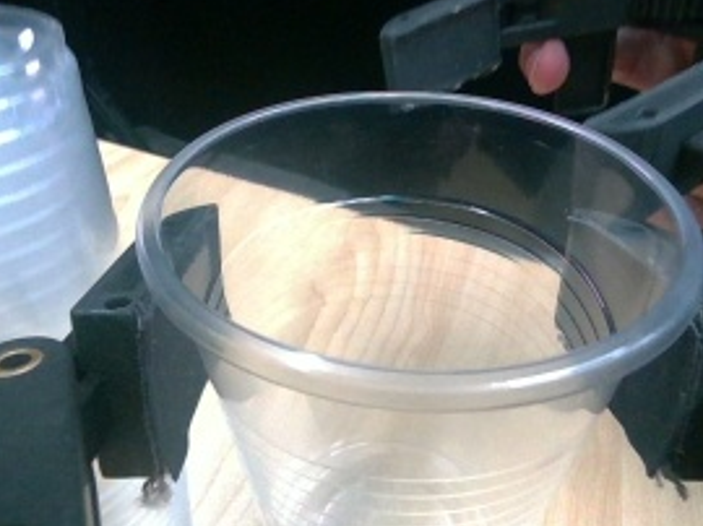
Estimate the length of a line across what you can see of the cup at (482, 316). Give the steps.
Actual size ~ 5.9 cm
Edges: (167, 316), (691, 316)
Apparent size = 691 - 167 = 524 px
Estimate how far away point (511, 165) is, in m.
0.109
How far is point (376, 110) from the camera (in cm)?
11.9
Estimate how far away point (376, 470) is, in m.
0.071
